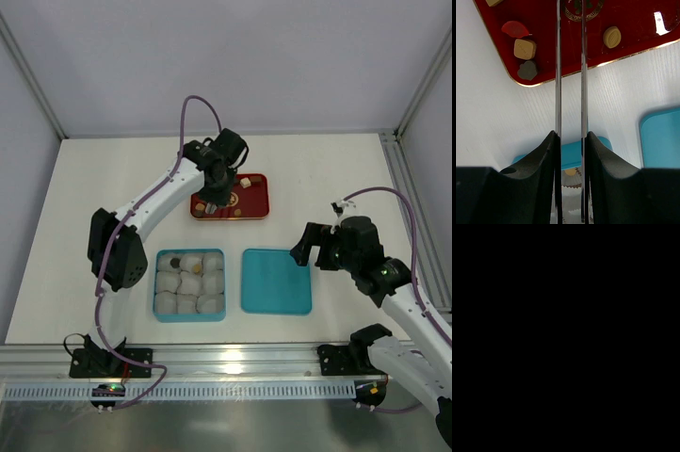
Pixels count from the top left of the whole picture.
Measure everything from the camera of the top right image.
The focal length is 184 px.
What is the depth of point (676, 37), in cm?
21.7
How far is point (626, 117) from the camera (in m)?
0.281
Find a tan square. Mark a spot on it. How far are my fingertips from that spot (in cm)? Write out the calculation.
Where the fingertips would meet: pixel (571, 135), depth ≈ 14.9 cm
Tan square: pixel (525, 49), depth ≈ 23.6 cm
Forward = object depth - fingertip depth = 23.6 - 14.9 = 8.7 cm
Right of the fingertips ≈ -6.2 cm
Down from the fingertips ≈ -10.1 cm
Total distance = √(forward² + right² + down²) = √(8.7² + (-6.2)² + (-10.1)²) = 14.7 cm
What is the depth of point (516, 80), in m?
0.247
